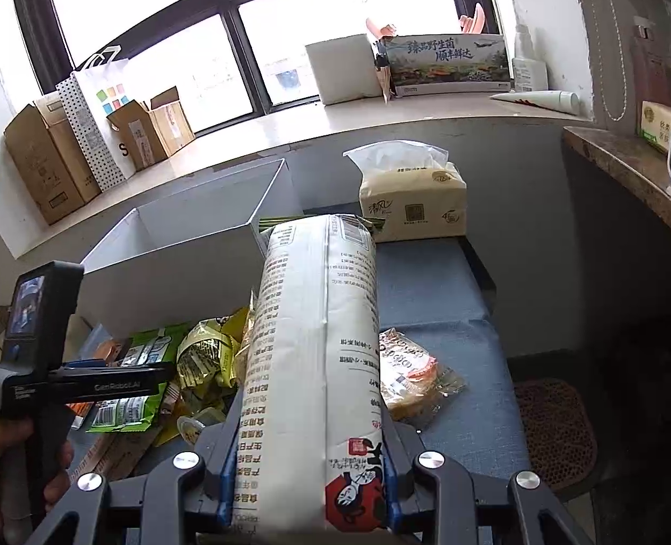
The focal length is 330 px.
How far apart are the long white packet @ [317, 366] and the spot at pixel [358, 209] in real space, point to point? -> About 461 millimeters.
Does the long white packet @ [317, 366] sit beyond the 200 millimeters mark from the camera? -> Nope.
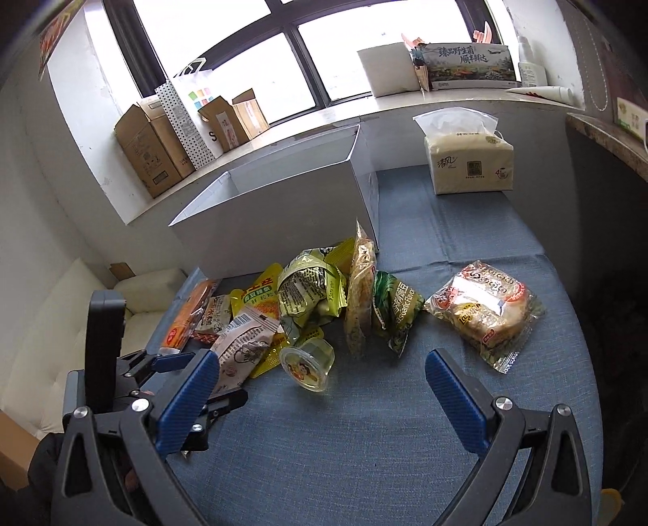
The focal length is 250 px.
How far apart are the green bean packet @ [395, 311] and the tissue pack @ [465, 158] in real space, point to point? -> About 263 millimeters.
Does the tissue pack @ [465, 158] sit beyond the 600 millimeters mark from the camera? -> Nope.
